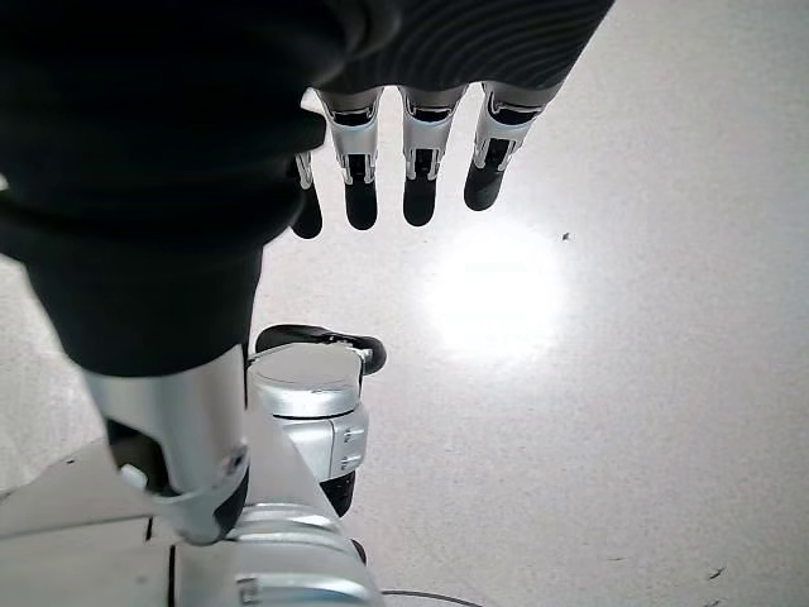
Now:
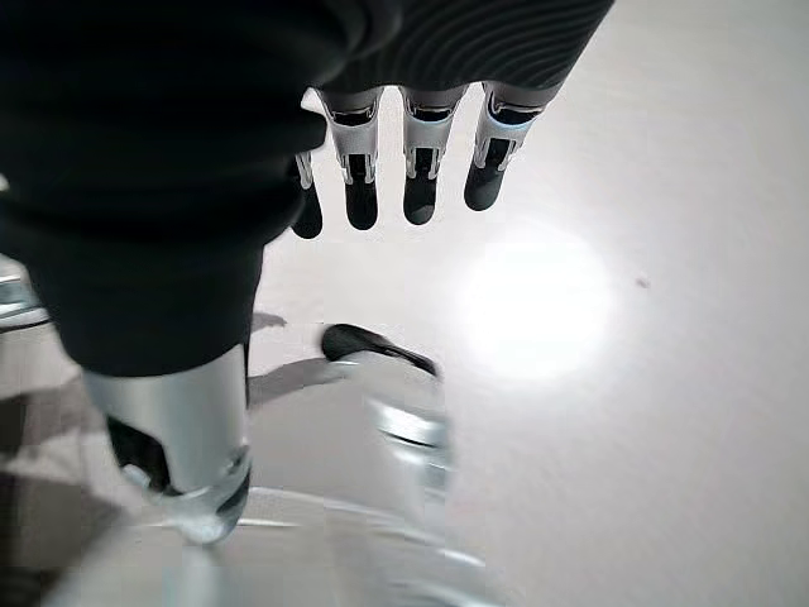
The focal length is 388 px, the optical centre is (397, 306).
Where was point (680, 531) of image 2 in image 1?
[644, 465]
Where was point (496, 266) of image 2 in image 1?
[420, 243]
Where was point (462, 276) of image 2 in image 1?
[389, 259]
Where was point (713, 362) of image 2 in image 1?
[640, 297]
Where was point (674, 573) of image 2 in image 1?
[647, 508]
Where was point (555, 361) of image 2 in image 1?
[494, 324]
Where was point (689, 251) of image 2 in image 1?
[597, 197]
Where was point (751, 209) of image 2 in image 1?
[645, 149]
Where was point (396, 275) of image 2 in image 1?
[324, 269]
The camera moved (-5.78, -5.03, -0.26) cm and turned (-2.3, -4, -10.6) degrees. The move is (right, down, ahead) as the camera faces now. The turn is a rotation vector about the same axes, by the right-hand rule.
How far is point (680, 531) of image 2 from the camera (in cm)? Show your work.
In image 1: (644, 465)
Lens distortion: small
With the camera's turn undone = (644, 465) rotated by (2.3, 4, 10.6) degrees = (645, 500)
Shift in x = 645 - 680 = -35 px
Pixels from centre = 645 - 397 = 248 px
Depth = (focal length * move right - pixels from centre * move ahead) / shift = (388 * (-5.78) - 248 * (-0.26)) / (-35) = (-2242.64 - (-64.48)) / (-35) = -2178.16 / (-35) = 62.2 cm
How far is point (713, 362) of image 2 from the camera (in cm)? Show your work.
In image 1: (640, 297)
Lens distortion: small
With the camera's turn undone = (640, 297) rotated by (2.3, 4, 10.6) degrees = (678, 330)
Shift in x = 678 - 713 = -35 px
Pixels from centre = 678 - 397 = 281 px
Depth = (focal length * move right - pixels from centre * move ahead) / shift = (388 * (-5.78) - 281 * (-0.26)) / (-35) = (-2242.64 - (-73.06)) / (-35) = -2169.58 / (-35) = 62.0 cm
